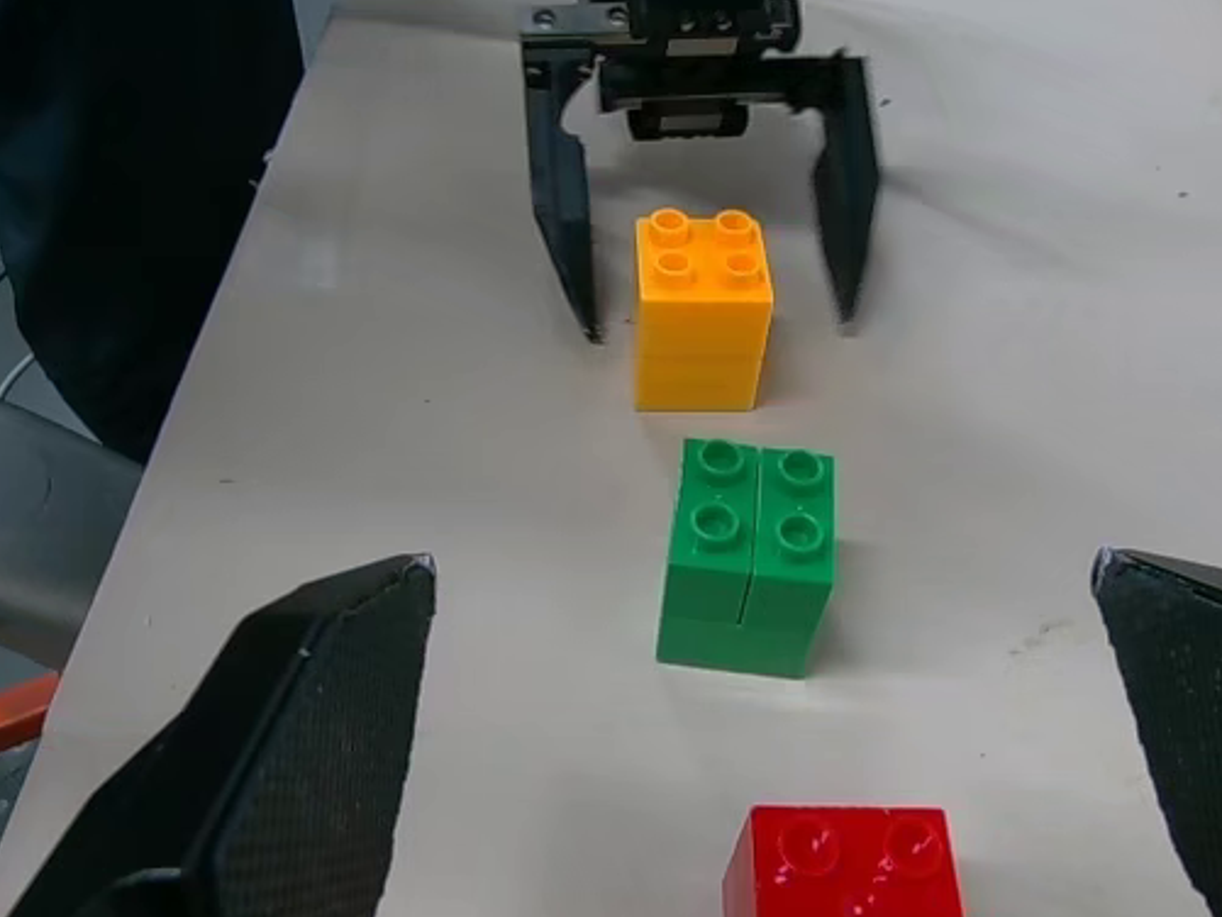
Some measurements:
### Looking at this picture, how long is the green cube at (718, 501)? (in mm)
34mm

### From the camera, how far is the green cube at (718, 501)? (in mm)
177mm

